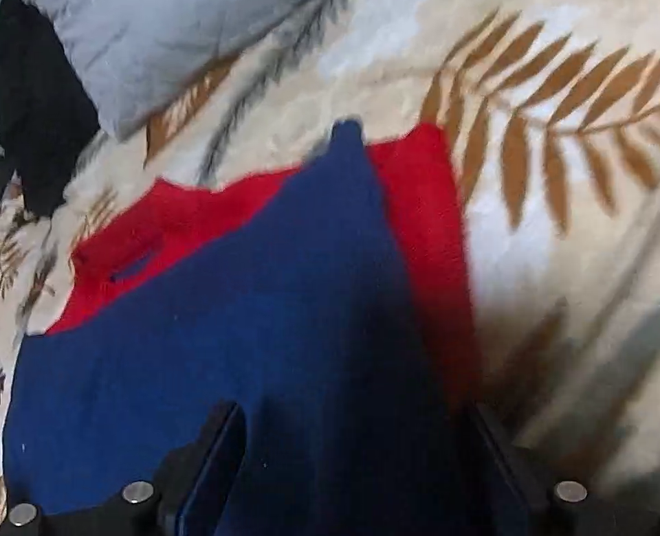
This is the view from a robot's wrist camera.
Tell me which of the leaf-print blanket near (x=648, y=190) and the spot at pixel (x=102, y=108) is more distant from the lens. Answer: The spot at pixel (x=102, y=108).
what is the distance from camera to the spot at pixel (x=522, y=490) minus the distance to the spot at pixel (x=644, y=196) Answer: Roughly -0.045 m.
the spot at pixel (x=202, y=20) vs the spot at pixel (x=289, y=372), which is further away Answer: The spot at pixel (x=202, y=20).
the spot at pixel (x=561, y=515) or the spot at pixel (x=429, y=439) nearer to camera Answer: The spot at pixel (x=561, y=515).
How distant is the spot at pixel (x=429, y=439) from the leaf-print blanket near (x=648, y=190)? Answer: Roughly 0.112 m.
